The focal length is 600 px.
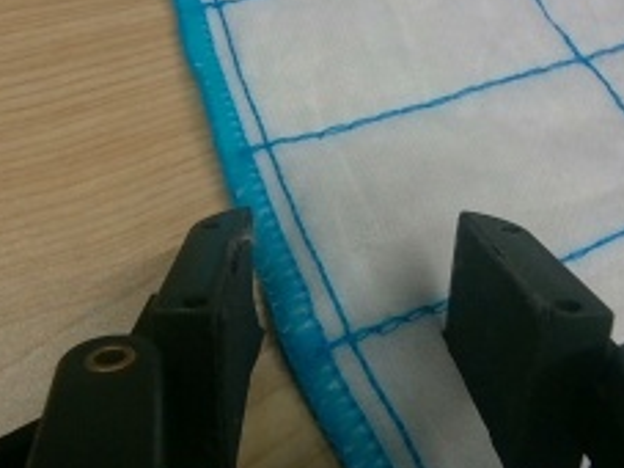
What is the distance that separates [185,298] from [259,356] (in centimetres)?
3.8

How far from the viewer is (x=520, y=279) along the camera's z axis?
0.075 metres

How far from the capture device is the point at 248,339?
0.282ft

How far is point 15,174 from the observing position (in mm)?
120

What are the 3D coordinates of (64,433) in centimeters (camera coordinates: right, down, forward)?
(-2.4, 1.9, 5.7)

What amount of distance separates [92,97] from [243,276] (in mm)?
71

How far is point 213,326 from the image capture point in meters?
0.070

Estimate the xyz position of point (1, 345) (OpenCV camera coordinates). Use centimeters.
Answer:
(-5.4, 2.0, 10.3)

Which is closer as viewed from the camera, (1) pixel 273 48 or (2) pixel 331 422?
(2) pixel 331 422

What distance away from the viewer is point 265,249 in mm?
118

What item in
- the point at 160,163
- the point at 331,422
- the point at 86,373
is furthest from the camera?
the point at 160,163

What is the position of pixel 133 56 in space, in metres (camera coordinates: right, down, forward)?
(-0.042, -0.042, 0.140)

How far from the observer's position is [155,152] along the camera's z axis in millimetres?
127

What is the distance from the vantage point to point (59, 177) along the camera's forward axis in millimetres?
121

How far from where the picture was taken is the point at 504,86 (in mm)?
146

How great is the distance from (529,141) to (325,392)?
76 mm

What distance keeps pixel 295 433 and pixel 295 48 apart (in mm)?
91

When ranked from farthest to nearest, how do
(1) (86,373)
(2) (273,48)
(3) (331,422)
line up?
(2) (273,48), (3) (331,422), (1) (86,373)

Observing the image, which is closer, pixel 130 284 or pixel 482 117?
pixel 130 284

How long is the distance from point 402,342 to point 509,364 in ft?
0.117

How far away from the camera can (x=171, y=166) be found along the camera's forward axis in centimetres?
12.5

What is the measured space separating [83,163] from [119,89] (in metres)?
0.021
